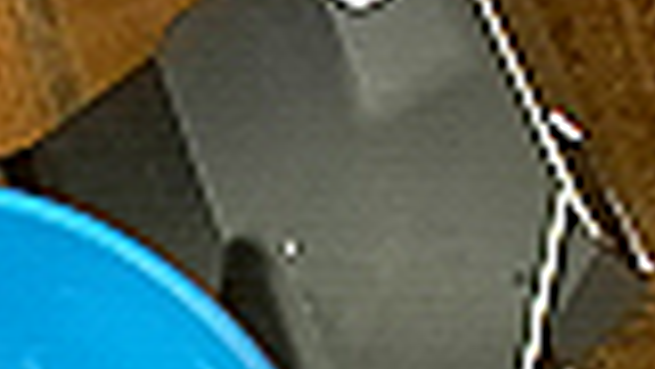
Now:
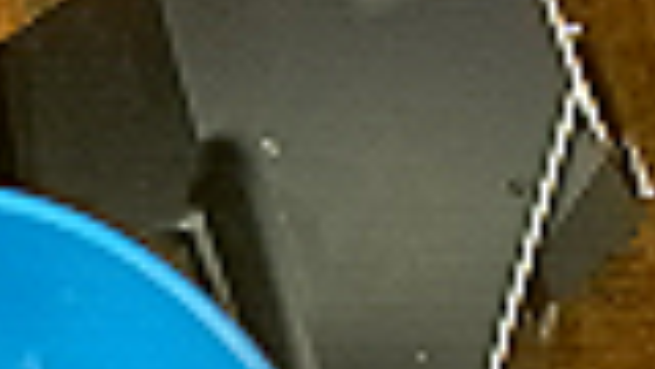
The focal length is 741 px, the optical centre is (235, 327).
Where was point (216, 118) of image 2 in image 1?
[238, 222]
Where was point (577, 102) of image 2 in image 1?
[567, 202]
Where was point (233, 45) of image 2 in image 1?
[247, 154]
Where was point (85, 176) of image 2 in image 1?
hidden
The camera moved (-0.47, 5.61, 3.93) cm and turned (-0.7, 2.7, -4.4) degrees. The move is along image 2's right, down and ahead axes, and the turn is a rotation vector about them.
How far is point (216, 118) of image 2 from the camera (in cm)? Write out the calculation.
In image 1: (238, 222)
Lens distortion: small
Corrected for the turn = (238, 222) rotated by (0.7, -2.7, 4.4) degrees = (211, 212)
Disparity in y = 212 - 118 = 94 px
Pixels from centre = 212 - 327 = -115 px
Depth = (focal length * move down - pixels from centre * move ahead) / disparity = (741 * 5.61 - (-115) * 3.93) / 94 = (4157.01 - (-451.95)) / 94 = 4608.96 / 94 = 49.0 cm
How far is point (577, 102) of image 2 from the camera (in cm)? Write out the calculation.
In image 1: (567, 202)
Lens distortion: small
Corrected for the turn = (567, 202) rotated by (0.7, -2.7, 4.4) degrees = (535, 219)
Disparity in y = 219 - 102 = 117 px
Pixels from centre = 219 - 327 = -108 px
Depth = (focal length * move down - pixels from centre * move ahead) / disparity = (741 * 5.61 - (-108) * 3.93) / 117 = (4157.01 - (-424.44)) / 117 = 4581.45 / 117 = 39.2 cm
